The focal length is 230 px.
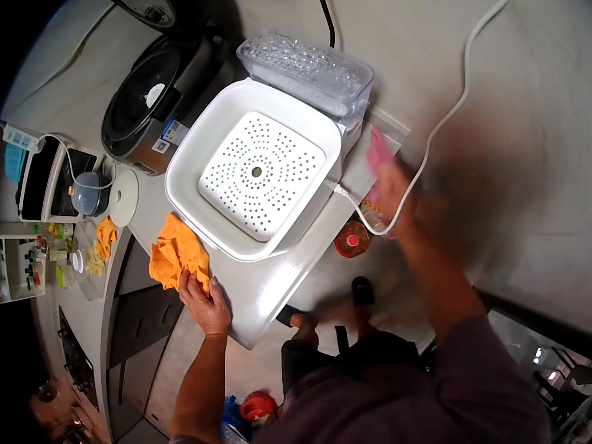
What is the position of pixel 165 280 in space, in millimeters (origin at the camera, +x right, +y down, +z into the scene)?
(-332, 139, 489)

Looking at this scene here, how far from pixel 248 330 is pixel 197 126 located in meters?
0.431

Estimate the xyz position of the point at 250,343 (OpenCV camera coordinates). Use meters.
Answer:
(-0.115, 0.278, 0.470)

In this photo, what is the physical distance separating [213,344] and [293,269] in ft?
0.783

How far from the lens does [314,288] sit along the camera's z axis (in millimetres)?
1214

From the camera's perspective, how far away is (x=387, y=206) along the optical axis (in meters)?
0.409

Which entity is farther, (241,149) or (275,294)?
(275,294)

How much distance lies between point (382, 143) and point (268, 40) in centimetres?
29.9

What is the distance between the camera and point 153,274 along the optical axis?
0.465 metres

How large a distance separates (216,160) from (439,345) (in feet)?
1.637

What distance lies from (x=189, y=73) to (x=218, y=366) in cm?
56.6

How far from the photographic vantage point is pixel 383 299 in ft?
3.753

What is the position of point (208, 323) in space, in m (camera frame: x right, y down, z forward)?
(-0.198, 0.217, 0.440)

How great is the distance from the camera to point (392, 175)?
40.6 cm

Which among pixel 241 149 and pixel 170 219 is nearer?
pixel 241 149

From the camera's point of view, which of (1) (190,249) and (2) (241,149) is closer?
(2) (241,149)

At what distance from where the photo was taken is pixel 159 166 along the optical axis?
42.5cm

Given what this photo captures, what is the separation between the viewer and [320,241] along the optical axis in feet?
1.486

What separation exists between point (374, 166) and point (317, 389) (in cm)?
45.3

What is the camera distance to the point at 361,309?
45.23 inches

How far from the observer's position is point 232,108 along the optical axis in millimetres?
370
